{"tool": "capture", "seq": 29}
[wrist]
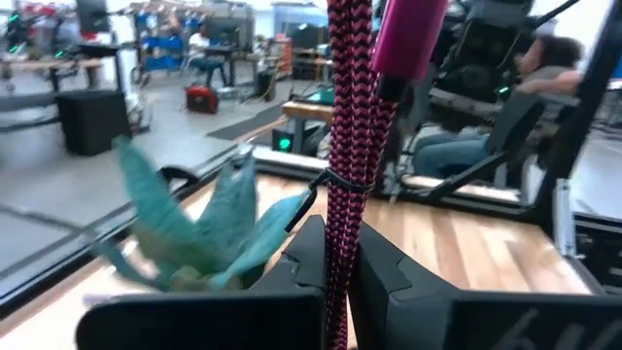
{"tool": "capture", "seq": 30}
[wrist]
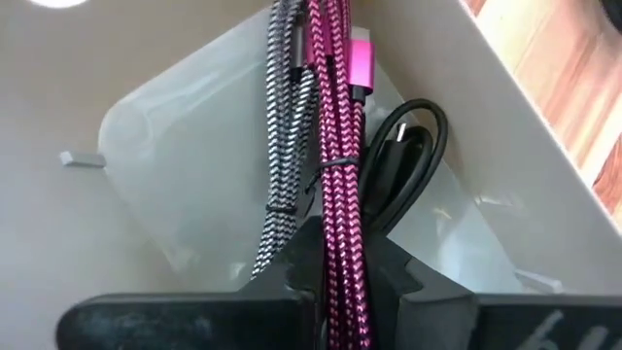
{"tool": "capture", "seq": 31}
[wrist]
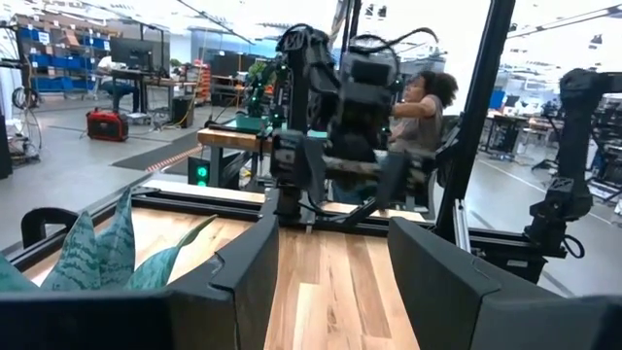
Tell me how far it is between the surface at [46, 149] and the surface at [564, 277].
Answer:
530.2 cm.
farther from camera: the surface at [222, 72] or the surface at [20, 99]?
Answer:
The surface at [222, 72].
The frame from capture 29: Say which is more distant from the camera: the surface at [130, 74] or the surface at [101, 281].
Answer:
The surface at [130, 74].
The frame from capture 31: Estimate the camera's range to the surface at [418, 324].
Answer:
8.4 cm.
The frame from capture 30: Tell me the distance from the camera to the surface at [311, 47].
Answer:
10.0 cm.
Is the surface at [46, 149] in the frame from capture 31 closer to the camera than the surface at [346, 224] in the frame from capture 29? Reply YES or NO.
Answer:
NO.
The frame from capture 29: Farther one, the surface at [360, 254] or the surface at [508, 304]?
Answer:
The surface at [360, 254].
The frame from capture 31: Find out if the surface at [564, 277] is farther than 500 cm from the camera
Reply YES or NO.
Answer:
NO.
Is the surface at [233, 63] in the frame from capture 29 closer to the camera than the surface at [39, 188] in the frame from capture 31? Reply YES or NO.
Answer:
NO.
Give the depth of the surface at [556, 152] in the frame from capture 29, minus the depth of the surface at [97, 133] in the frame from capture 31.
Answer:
-359.8 cm.
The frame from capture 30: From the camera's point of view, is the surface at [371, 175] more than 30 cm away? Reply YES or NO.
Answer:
NO.
